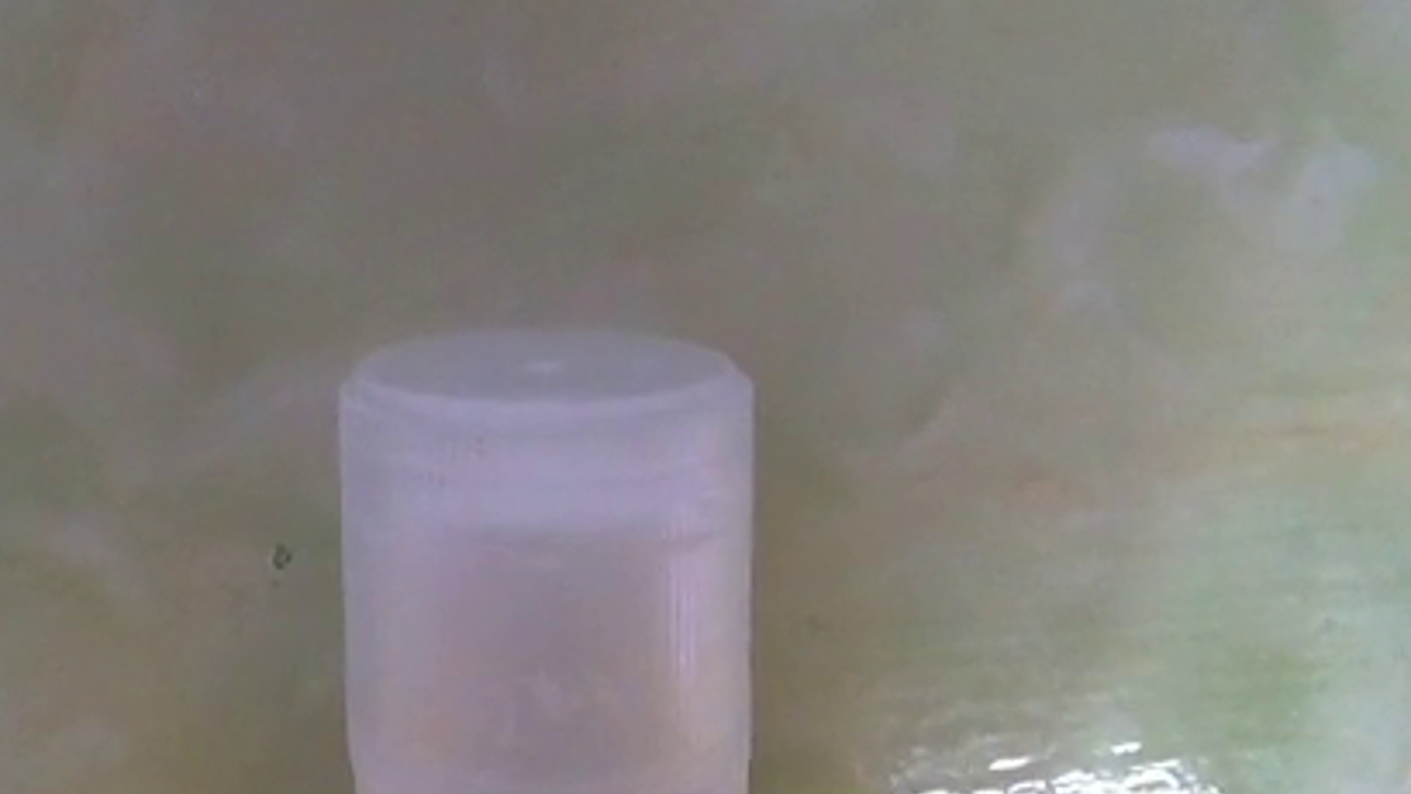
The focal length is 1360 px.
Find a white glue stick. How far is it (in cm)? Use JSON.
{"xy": [550, 485], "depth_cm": 7.5}
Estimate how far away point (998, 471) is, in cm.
10.1
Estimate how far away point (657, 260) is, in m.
0.096
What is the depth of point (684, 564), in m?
0.077
